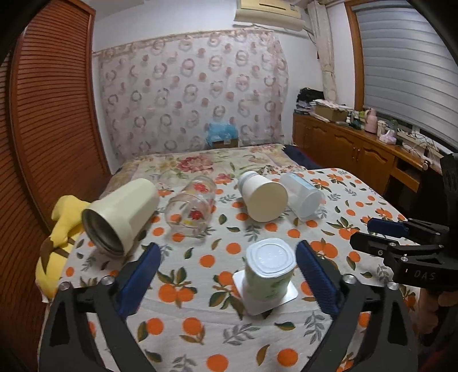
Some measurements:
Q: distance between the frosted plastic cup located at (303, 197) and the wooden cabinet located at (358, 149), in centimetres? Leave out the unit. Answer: 141.5
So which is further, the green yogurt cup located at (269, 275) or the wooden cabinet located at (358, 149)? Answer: wooden cabinet
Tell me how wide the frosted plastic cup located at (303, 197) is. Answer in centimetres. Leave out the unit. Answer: 5.2
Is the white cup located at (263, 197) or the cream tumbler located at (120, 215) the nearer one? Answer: cream tumbler
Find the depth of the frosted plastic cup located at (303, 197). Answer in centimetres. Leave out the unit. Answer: 25.7
